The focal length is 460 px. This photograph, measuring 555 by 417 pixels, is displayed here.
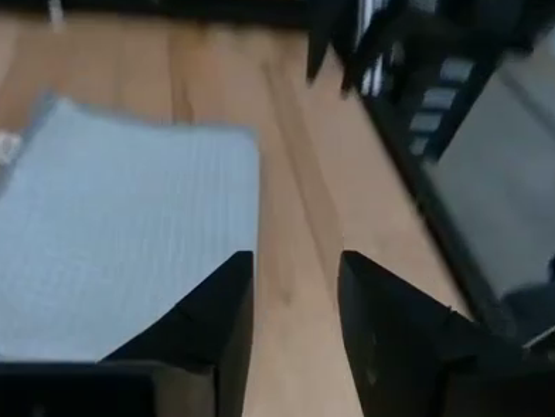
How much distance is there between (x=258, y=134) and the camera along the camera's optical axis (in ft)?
1.290

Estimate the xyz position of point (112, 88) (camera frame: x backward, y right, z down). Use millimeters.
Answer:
(-392, -145, -105)

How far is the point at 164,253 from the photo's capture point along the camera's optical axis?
0.290 metres

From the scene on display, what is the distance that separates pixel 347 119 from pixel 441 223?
0.136m

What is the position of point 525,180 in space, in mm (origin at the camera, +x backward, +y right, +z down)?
(-1762, 936, -106)

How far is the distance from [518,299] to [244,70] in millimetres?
560

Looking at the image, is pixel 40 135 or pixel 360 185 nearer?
pixel 40 135

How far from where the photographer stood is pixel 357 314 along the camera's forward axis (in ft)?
0.311

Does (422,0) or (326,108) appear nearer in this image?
(422,0)

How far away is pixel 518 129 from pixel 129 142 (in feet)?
6.706

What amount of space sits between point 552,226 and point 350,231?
1.554 m

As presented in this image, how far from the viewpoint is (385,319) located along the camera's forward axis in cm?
7.9

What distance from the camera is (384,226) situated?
351 mm

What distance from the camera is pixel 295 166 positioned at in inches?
14.75

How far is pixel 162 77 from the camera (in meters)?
0.420

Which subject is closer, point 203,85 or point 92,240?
point 92,240

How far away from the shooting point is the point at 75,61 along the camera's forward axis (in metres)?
0.407

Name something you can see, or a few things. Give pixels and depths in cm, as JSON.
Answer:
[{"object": "grey-blue towel", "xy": [96, 243], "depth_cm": 28.3}]
